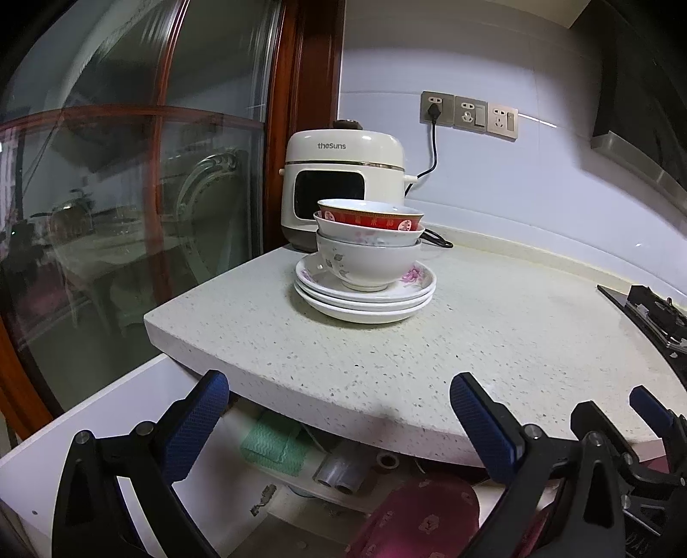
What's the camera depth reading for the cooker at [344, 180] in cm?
Depth: 36.8 centimetres.

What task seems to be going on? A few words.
Probably handling or putting away dishes

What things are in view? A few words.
Bowls, plates, electric cooker, wall sockets, stove, counter, open drawer, glass door

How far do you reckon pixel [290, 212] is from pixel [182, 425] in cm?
My estimate is 40.0 centimetres.

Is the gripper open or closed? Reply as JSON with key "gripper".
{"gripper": "open"}

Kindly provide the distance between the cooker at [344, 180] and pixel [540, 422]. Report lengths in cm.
It comes to 37.8 centimetres.

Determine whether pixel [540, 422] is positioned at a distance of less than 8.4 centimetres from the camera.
no

